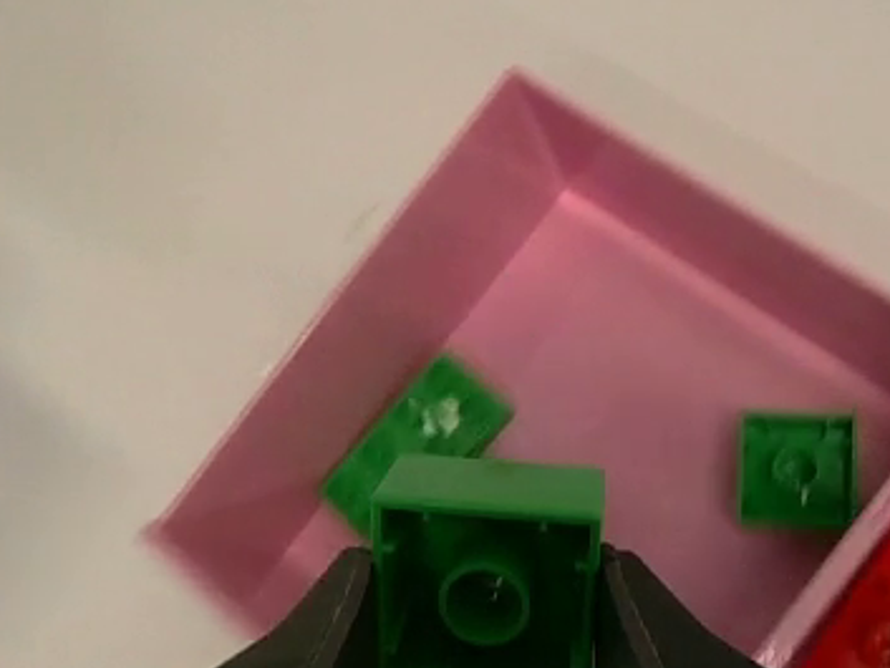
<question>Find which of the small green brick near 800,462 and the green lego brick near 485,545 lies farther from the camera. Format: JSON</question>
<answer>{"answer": "small green brick"}</answer>
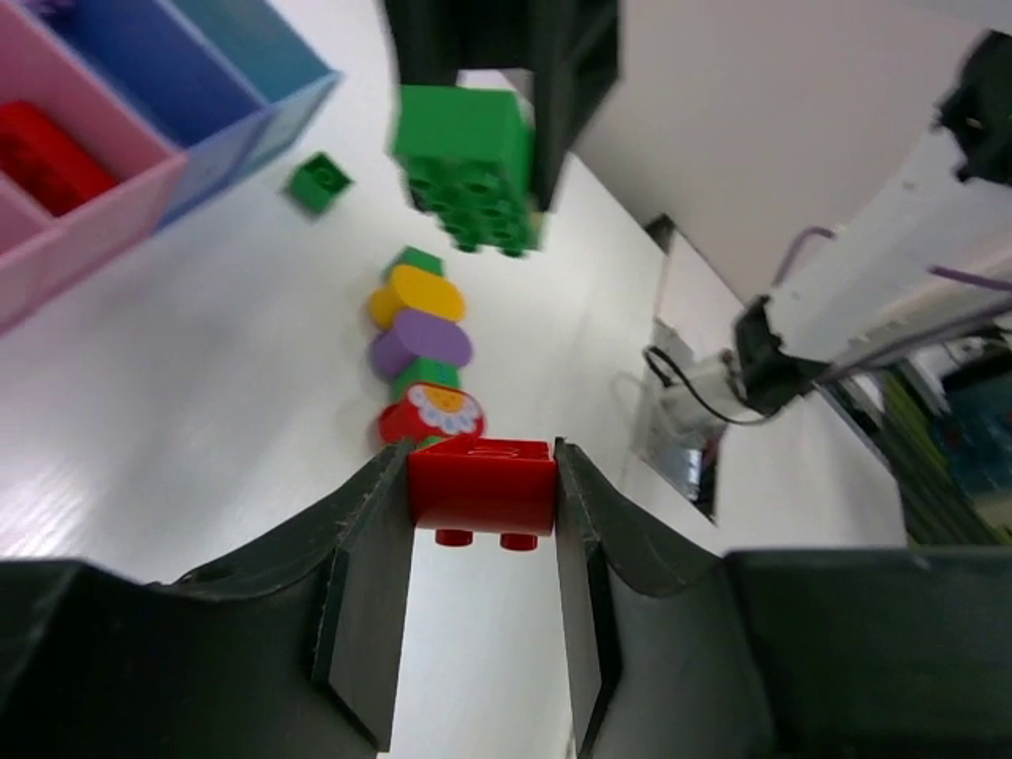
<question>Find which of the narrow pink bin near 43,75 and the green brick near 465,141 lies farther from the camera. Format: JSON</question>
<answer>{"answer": "narrow pink bin"}</answer>
